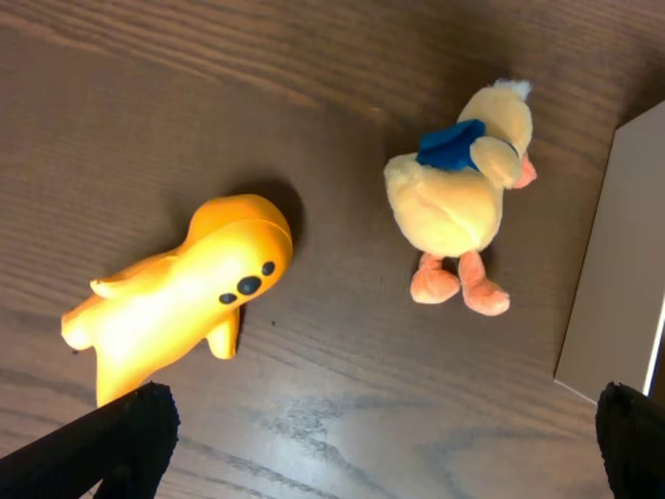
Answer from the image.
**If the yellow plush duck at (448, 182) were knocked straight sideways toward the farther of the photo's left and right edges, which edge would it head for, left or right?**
left

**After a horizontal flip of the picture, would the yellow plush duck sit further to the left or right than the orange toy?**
left

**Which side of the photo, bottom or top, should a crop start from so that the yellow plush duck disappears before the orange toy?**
top

